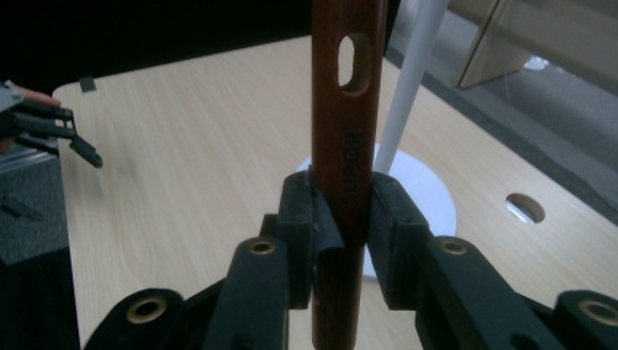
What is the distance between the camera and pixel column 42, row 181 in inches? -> 49.0 inches
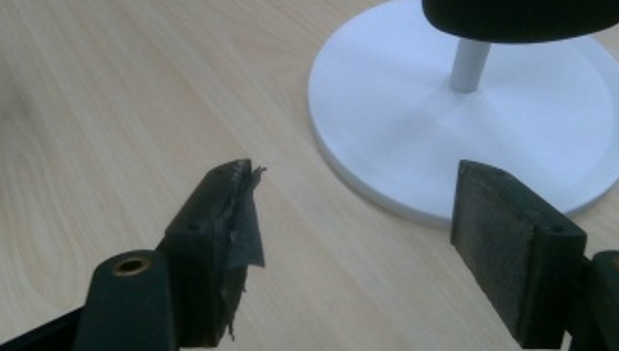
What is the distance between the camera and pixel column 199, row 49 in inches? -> 12.9 inches
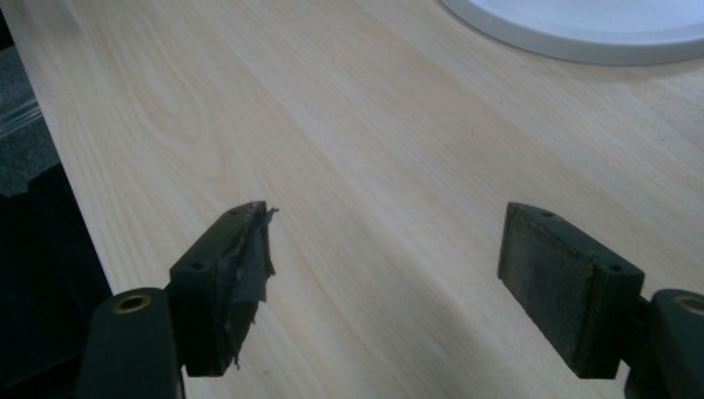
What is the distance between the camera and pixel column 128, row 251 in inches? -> 6.4 inches
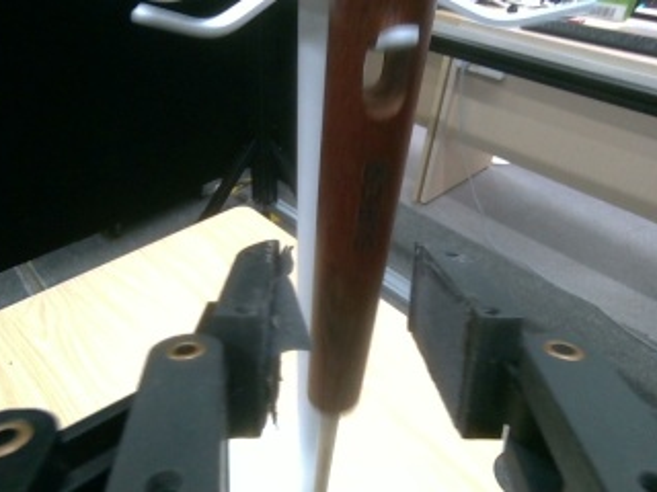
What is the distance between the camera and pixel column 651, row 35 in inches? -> 53.7 inches
